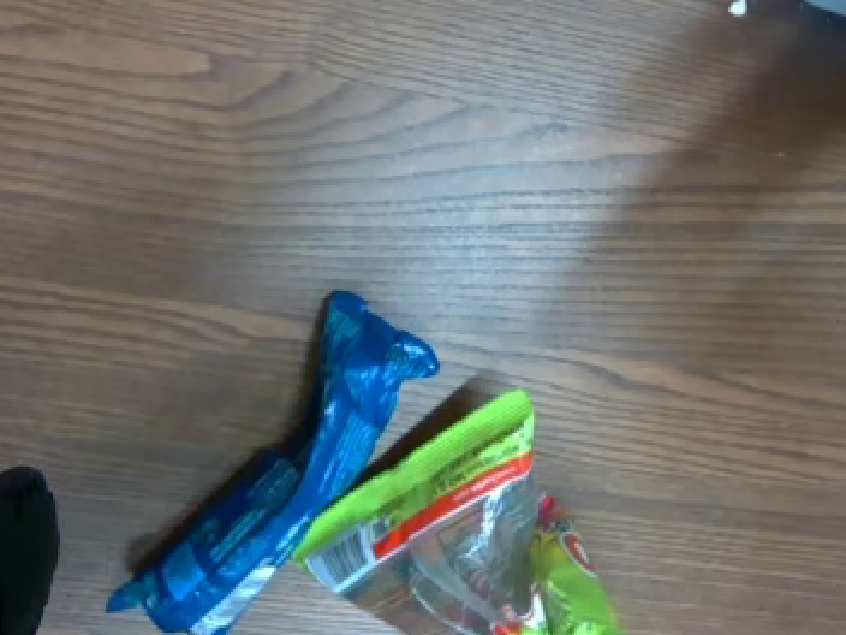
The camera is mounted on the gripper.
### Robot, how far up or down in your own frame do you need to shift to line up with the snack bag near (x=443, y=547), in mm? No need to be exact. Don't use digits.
Two hundred two millimetres down

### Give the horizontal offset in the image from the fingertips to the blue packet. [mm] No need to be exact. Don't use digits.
One hundred twelve millimetres to the left

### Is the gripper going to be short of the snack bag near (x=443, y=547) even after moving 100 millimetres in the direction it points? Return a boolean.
True

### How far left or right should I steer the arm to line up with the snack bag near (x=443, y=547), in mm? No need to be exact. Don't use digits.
Six millimetres to the left

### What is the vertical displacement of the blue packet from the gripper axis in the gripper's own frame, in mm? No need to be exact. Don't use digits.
Two hundred thirteen millimetres down

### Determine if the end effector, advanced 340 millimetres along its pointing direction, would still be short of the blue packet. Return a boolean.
False

